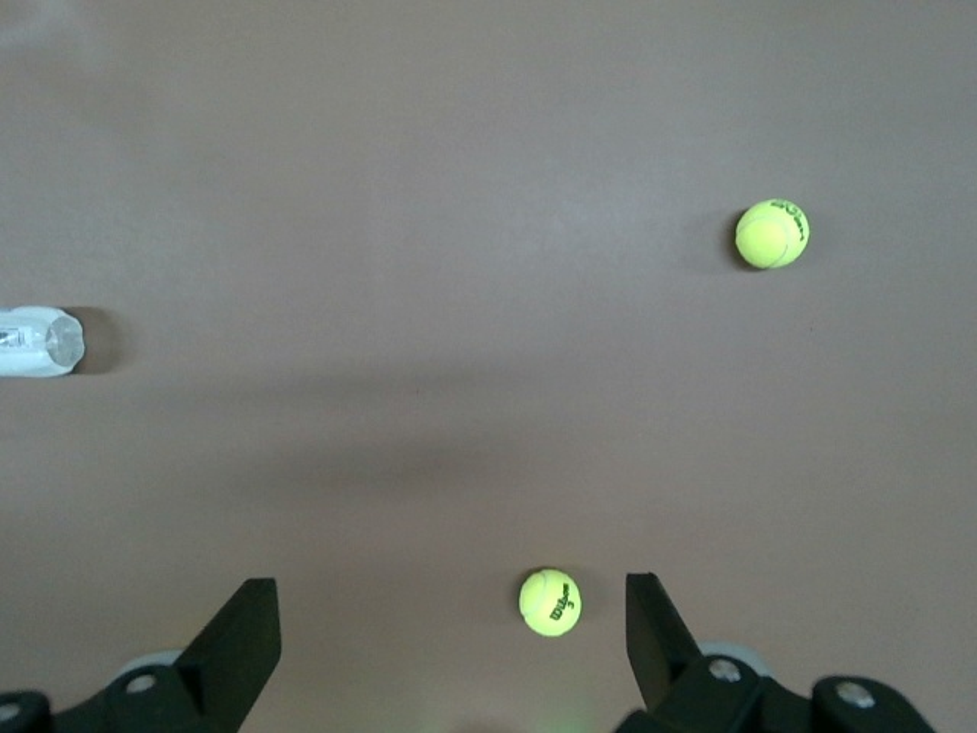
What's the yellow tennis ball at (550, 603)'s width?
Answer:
Approximately 0.067 m
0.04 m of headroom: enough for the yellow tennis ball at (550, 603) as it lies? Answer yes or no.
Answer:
No
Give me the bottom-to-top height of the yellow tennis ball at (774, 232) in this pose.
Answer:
Approximately 0.057 m
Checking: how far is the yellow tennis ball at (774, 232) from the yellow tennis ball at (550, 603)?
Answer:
Approximately 0.442 m
